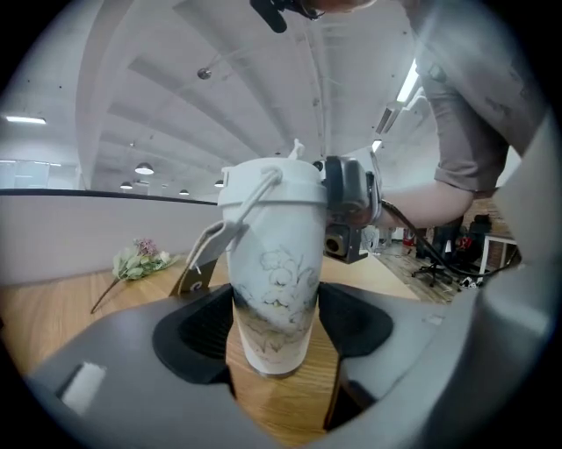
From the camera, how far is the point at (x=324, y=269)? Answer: about 387 mm
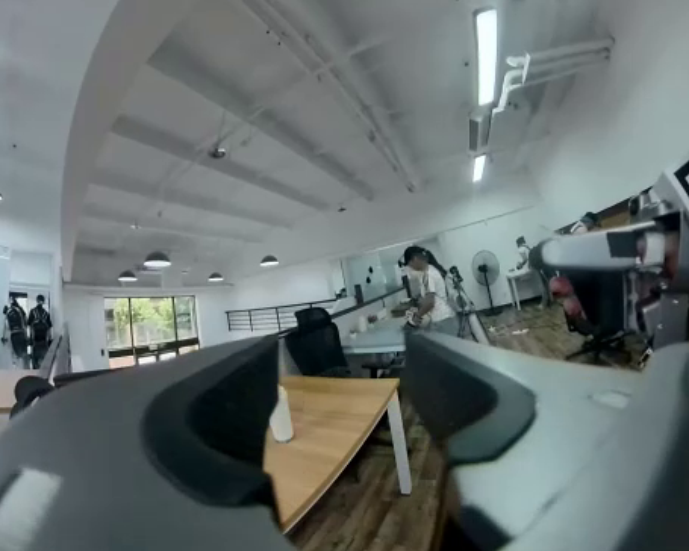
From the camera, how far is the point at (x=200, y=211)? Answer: about 4873 mm
